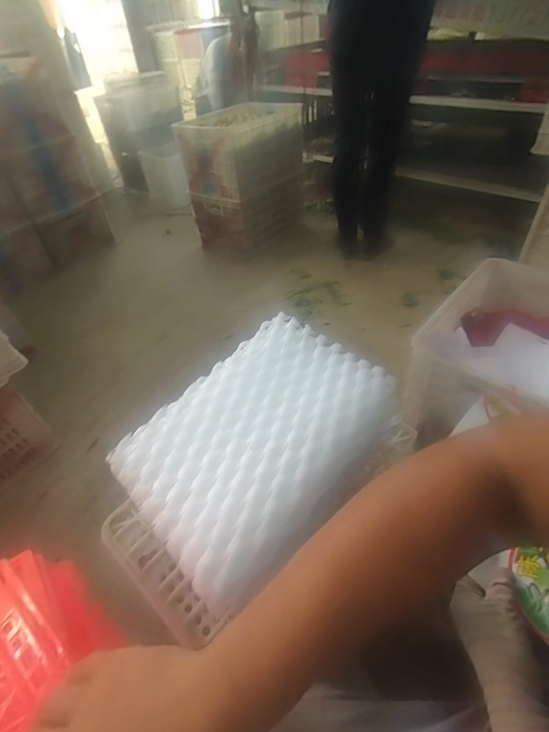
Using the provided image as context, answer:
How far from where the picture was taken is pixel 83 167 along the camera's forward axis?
6.937ft

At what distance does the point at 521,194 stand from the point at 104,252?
2.206m

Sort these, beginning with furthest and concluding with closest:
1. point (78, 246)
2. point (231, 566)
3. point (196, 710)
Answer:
1. point (78, 246)
2. point (231, 566)
3. point (196, 710)

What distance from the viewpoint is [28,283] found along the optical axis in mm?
2041

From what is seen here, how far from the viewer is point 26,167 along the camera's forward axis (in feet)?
6.177

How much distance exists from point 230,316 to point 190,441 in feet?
3.246

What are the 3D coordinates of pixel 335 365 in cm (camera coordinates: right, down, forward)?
(9.5, 0.0, 56.8)

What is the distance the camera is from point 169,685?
0.687 feet

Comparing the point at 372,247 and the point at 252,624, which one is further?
the point at 372,247

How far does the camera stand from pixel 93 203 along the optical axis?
7.331 feet

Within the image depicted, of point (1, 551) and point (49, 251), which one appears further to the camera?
point (49, 251)

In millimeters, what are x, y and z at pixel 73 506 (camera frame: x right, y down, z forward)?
(-565, 394, 1028)

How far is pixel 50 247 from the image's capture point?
212.1cm

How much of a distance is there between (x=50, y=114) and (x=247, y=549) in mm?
2397

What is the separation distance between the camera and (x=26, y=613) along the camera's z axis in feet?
1.102

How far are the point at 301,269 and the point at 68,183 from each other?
1431mm

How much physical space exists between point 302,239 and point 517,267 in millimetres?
1273

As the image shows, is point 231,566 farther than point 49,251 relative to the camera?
No

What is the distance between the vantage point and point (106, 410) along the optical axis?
1.280m

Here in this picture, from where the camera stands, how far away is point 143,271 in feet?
7.212

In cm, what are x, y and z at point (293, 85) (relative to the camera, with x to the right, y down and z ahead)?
(12.1, -179.4, 234.3)

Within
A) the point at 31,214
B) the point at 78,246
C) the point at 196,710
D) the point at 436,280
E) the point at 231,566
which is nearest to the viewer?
the point at 196,710

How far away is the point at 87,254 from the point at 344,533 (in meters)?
2.503
